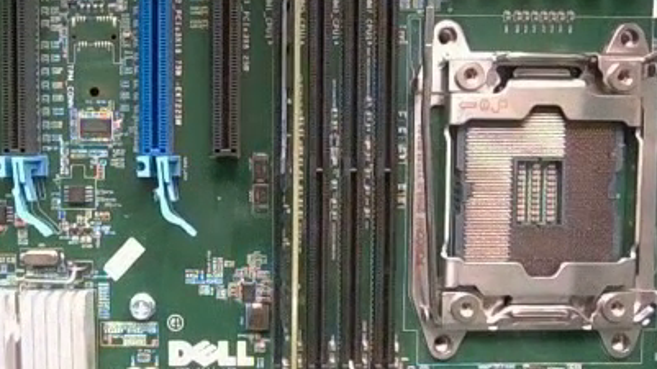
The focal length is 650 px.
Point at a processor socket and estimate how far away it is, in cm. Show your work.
Position in the image: (536, 200)
Endpoints: (534, 52), (537, 329)
Size in the image = √((537 − 534)² + (329 − 52)²) = 277 px
Real size ≈ 8.4 cm
Depth = focal length × real size ÷ size in the image = 650 × 8.4 ÷ 277 = 19.7 cm
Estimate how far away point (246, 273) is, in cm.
19.9
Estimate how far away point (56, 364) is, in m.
0.190
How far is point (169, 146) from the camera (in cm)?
19.0
